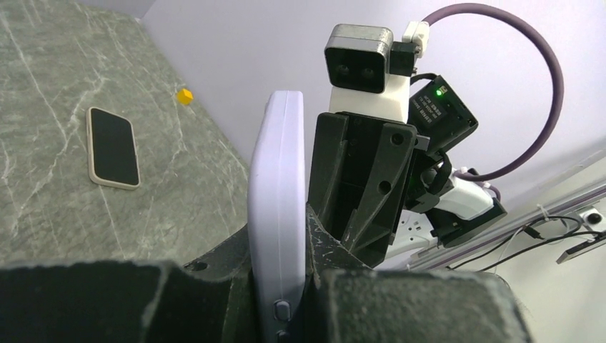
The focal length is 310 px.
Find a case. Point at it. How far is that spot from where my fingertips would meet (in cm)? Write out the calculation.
Where the fingertips would meet: at (289, 209), depth ~ 14.9 cm
Case: at (275, 165), depth ~ 7.8 cm
Forward = object depth - fingertip depth = 7.8 - 14.9 = -7.1 cm
Right of the fingertips ~ -0.1 cm
Down from the fingertips ~ -1.9 cm
Straight-line distance = sqrt(forward**2 + right**2 + down**2) = sqrt((-7.1)**2 + (-0.1)**2 + (-1.9)**2) = 7.4 cm
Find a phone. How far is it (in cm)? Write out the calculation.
Position in the image: (111, 146)
Edges: (88, 149), (135, 147)
Apparent size = sqrt((135 - 88)**2 + (149 - 147)**2) = 47 px
Actual size ~ 7.8 cm
Depth = focal length * actual size / apparent size = 310 * 7.8 / 47 = 51.4 cm
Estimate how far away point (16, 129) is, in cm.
40.7
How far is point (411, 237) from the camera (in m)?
0.543
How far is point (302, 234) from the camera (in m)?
0.075
